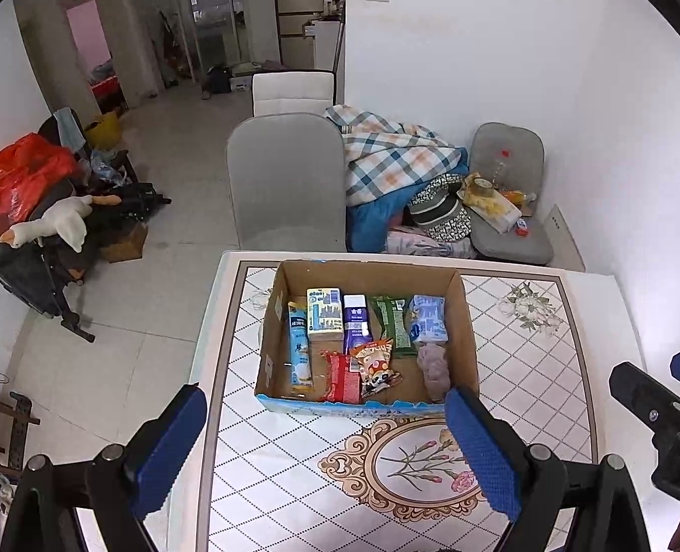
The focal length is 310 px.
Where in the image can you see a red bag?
(20,173)

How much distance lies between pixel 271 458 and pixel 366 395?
0.623ft

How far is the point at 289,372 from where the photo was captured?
509 millimetres

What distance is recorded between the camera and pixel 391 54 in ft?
3.009

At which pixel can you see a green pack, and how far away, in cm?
(392,324), 52.3 cm

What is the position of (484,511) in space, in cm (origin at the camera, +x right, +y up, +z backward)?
(25.7, -39.4, -36.8)

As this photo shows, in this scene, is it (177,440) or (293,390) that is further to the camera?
(293,390)

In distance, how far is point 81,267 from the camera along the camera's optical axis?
1.324 meters

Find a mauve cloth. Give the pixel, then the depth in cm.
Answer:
(435, 372), 46.9 cm

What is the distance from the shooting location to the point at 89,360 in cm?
116.3

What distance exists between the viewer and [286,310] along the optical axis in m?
0.582

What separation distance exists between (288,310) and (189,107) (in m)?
3.388

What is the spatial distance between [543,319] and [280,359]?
1.902 ft

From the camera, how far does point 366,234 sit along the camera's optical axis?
3.695ft

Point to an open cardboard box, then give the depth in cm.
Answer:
[467,339], 45.7 cm

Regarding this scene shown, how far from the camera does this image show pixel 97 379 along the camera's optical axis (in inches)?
43.71

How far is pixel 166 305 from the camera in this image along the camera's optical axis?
4.492ft

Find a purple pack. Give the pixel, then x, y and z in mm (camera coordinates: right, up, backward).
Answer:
[357,321], at (32, -83, -555)

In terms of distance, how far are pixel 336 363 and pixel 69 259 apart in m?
1.634

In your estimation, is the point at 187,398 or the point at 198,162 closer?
the point at 187,398

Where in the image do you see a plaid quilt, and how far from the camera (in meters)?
[392,153], 1.011 meters

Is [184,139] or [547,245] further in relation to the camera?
[184,139]

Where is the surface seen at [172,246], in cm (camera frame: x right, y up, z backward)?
(-96.7, 18.5, -159.4)
